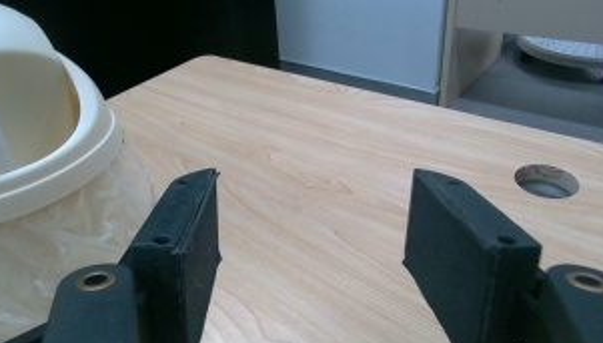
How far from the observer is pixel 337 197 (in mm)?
396

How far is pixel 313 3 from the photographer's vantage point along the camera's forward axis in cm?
175.2

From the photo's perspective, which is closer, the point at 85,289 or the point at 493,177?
the point at 85,289

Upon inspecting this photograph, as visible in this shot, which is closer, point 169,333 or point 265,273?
point 169,333

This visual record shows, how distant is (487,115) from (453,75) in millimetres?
192

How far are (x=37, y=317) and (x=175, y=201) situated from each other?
8.52 inches

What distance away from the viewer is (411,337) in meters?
0.278

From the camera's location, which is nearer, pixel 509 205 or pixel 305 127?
pixel 509 205

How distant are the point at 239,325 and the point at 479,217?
9.75 inches

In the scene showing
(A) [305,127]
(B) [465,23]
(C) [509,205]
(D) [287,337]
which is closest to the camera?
(D) [287,337]

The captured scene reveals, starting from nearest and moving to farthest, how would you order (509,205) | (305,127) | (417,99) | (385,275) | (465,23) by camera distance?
(385,275) → (509,205) → (305,127) → (465,23) → (417,99)

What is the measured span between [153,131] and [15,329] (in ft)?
1.067

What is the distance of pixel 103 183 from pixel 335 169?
0.770ft

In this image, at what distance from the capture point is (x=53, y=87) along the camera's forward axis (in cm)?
24.7

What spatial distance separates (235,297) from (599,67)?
6.183 ft

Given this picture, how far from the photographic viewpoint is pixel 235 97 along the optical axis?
23.17 inches

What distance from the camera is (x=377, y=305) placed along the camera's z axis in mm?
299

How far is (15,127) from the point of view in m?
0.237

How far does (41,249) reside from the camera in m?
0.229

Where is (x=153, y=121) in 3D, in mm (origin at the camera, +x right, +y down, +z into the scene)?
(-193, -65, 556)

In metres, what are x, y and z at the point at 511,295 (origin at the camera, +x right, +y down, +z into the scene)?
(0.035, 0.020, 0.073)

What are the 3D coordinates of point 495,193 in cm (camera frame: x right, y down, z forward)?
(16.6, 1.9, 38.2)

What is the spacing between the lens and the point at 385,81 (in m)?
1.767
